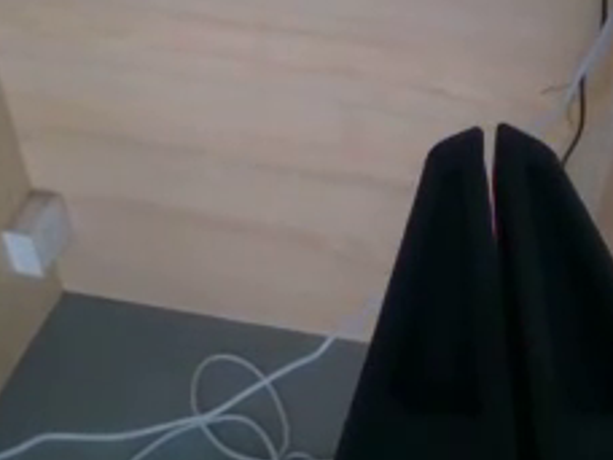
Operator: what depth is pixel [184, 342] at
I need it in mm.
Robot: approx. 1283 mm
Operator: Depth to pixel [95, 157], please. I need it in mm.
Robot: approx. 1150 mm
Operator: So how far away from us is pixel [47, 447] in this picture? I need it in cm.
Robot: approx. 119.7 cm
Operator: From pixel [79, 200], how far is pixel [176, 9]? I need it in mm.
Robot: approx. 353 mm
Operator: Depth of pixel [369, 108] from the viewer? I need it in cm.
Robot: approx. 99.7 cm
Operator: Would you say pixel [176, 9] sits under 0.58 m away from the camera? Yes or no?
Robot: no
